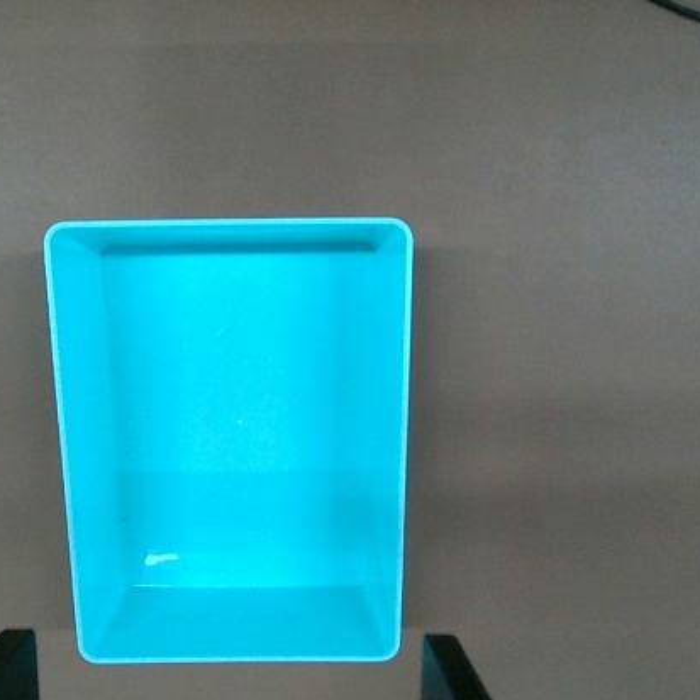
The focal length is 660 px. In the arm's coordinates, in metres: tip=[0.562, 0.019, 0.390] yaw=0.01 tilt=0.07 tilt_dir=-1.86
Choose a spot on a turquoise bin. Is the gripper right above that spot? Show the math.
Turquoise bin: at (231, 355)
Where the gripper would land: (270, 397)
Error right in the picture ~ -0.031 m
Error up in the picture ~ 0.035 m
Picture right, in the arm's axes = (cos(yaw), sin(yaw)) = (cos(0.01), sin(0.01)) = (1.000, 0.010)
Picture up, in the arm's axes = (-sin(yaw), cos(yaw)) = (-0.010, 1.000)
Move = error right * picture right + error up * picture up = -0.031 * (1.000, 0.010) + 0.035 * (-0.010, 1.000) = (-0.031, 0.035) m
Target = tip + move = (0.562, 0.019) + (-0.031, 0.035) = (0.531, 0.054) m
Length of the move = sqrt((-0.031)**2 + 0.035**2) = 0.047 m
Lined up (within 0.02 m)? 0.047 >= 0.02, so no
